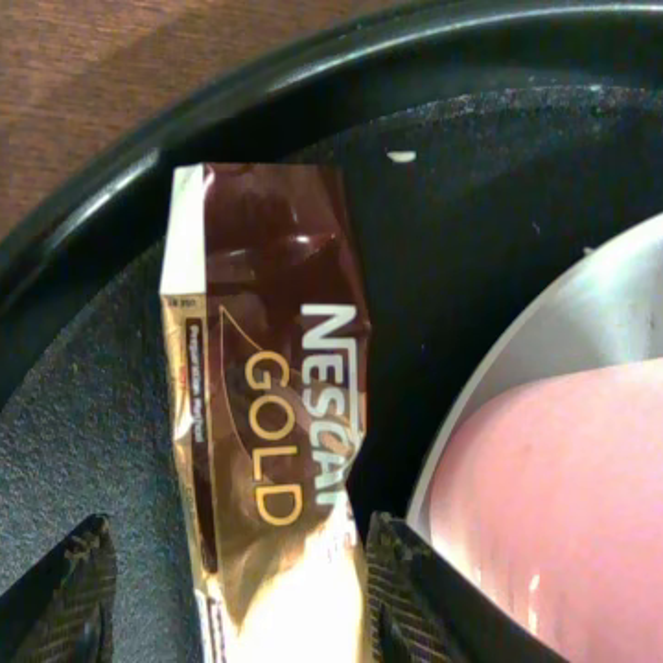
How far apart are the jaw tips and the small brown-and-gold wrapper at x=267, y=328?
1.4 in

